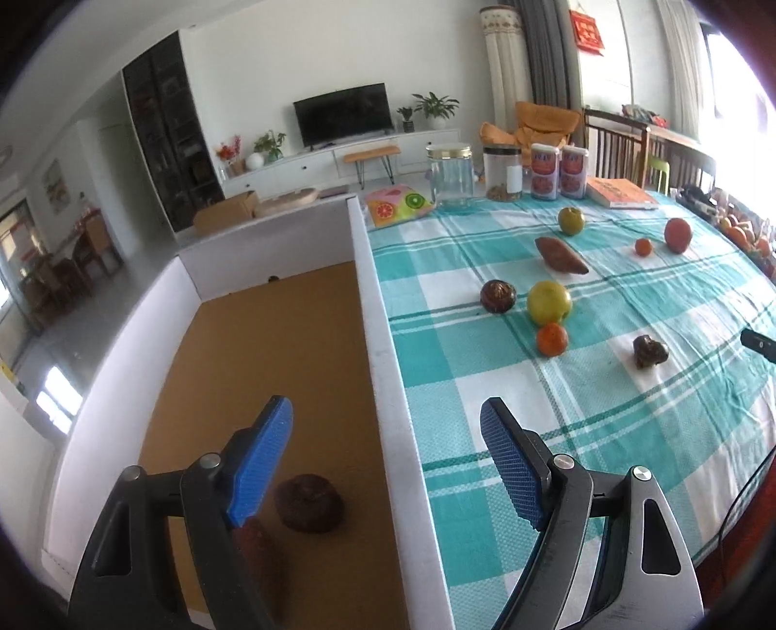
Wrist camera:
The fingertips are 10.5 cm off the table.
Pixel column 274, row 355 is 0.0 cm above the table.
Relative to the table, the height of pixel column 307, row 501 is 3.2 cm.
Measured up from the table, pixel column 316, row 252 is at 3.0 cm.
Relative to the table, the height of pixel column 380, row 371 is 9.6 cm.
